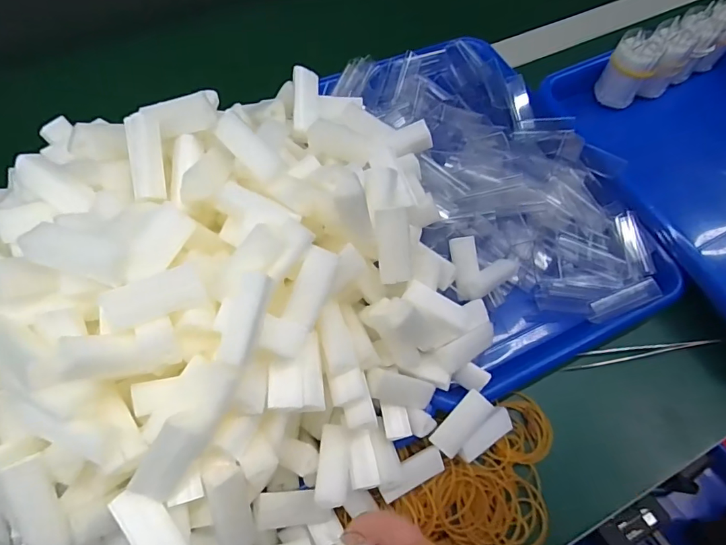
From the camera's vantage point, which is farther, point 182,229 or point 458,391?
point 458,391

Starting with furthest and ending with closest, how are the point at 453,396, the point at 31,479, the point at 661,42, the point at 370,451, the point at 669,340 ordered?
the point at 661,42, the point at 669,340, the point at 453,396, the point at 370,451, the point at 31,479

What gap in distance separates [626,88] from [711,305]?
22.9 centimetres

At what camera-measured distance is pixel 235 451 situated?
0.787 ft

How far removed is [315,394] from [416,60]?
34.3 cm

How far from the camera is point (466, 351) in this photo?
319 mm

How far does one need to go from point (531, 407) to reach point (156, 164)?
1.015 feet

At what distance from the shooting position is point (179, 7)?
5.416ft

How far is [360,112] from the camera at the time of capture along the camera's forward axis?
0.343 metres

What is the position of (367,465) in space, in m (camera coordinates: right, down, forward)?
(0.003, 0.119, 0.288)

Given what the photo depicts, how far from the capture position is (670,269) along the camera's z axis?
39.3cm

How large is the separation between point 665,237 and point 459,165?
0.185 meters

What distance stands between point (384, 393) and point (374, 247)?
0.097 m

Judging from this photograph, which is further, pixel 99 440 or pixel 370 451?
pixel 370 451

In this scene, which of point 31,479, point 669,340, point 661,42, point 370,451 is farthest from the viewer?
point 661,42

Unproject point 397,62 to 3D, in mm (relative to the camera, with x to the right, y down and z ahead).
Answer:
(33, -200, 451)

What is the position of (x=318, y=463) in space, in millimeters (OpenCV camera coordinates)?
(-26, 112, 273)

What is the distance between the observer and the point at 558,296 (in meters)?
0.383

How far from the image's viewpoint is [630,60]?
445mm

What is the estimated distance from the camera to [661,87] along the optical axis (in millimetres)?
488

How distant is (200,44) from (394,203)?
1.719 meters

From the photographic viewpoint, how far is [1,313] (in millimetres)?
230

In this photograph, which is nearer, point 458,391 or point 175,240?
point 175,240
